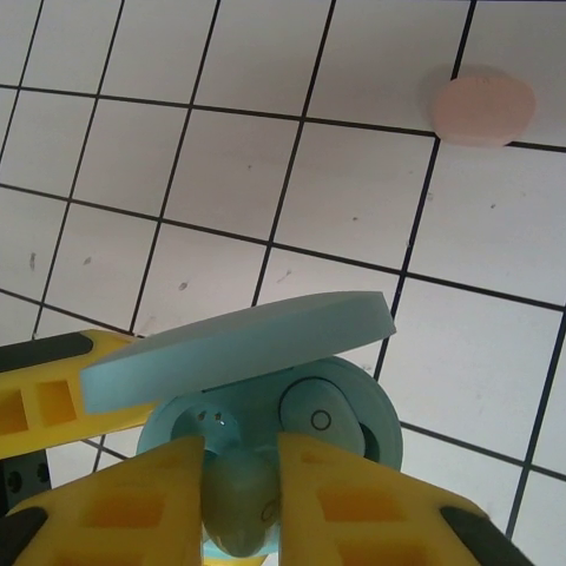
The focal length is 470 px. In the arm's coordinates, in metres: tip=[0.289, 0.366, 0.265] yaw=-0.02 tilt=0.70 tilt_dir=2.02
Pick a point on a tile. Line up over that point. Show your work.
Tile: pixel (235, 156)
Where the gripper would land: (241, 459)
Offset right in the image ≈ -0.092 m
Offset up in the image ≈ 0.182 m
Image right, in the arm's axes = (cos(yaw), sin(yaw)) = (cos(-0.02), sin(-0.02)) = (1.000, -0.020)
Image up, in the arm's axes = (-sin(yaw), cos(yaw)) = (0.020, 1.000)
Move = offset right × image right + offset up × image up = -0.092 × (1.000, -0.020) + 0.182 × (0.020, 1.000) = (-0.088, 0.184) m
New position = tip + move = (0.289, 0.366) + (-0.088, 0.184) = (0.201, 0.550) m
Distance to move = √((-0.088)² + 0.184²) = 0.204 m
Already lined up (within 0.02 m)? 0.204 ≥ 0.02, so no
